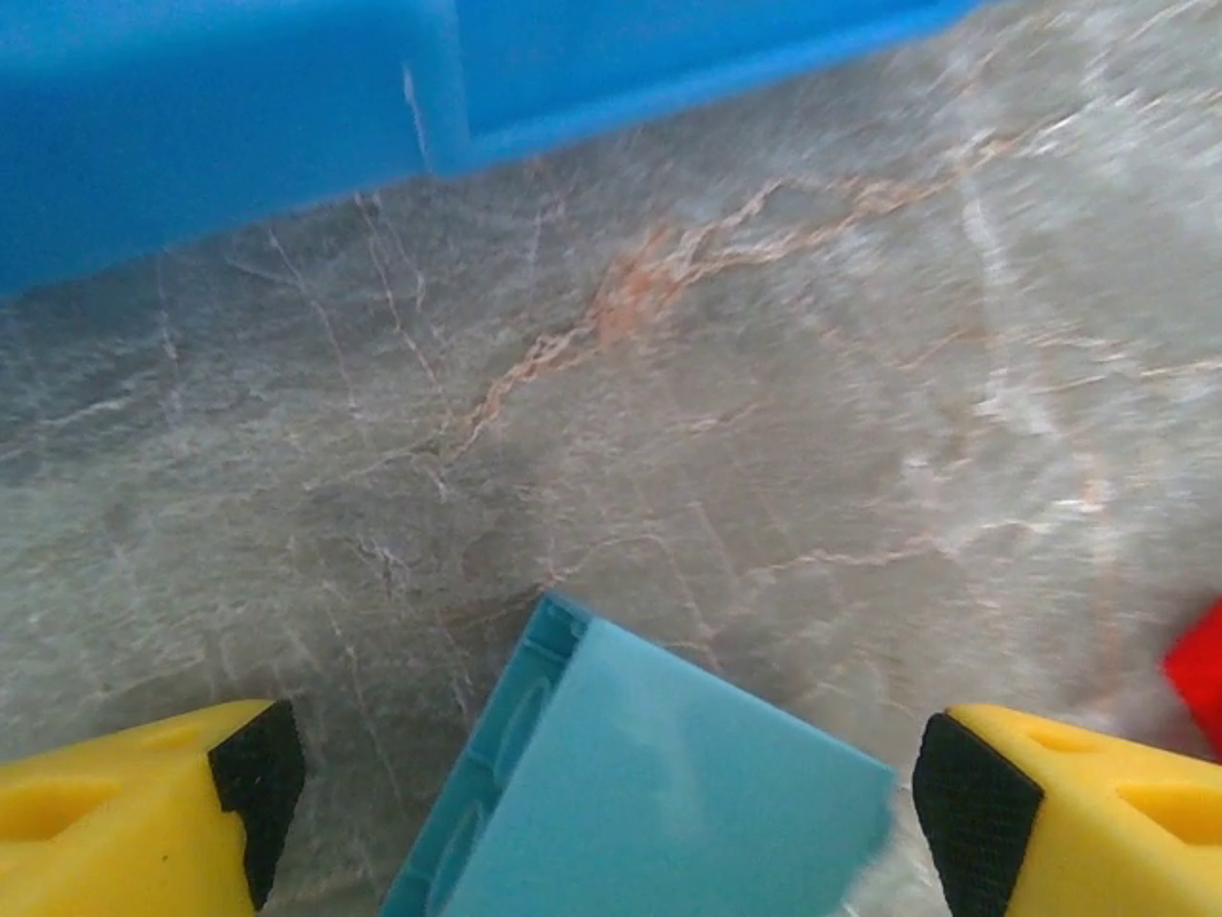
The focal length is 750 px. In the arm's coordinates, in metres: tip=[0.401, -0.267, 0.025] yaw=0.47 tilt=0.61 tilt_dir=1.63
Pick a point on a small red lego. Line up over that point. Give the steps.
Small red lego: pixel (1194, 660)
Going straight down, the gripper lands at: (611, 738)
Offset right in the picture ≈ 0.102 m
Offset up in the picture ≈ 0.003 m
Picture right, in the arm's axes = (cos(yaw), sin(yaw)) = (cos(0.47), sin(0.47)) = (0.892, 0.453)
Picture up, in the arm's axes = (-sin(yaw), cos(yaw)) = (-0.453, 0.892)
Move = offset right × picture right + offset up × picture up = 0.102 × (0.892, 0.453) + 0.003 × (-0.453, 0.892) = (0.090, 0.049) m
Target = tip + move = (0.401, -0.267) + (0.090, 0.049) = (0.491, -0.218) m
Length of the move = √(0.090² + 0.049²) = 0.102 m
Lined up already (within 0.02 m)? 0.102 ≥ 0.02, so no
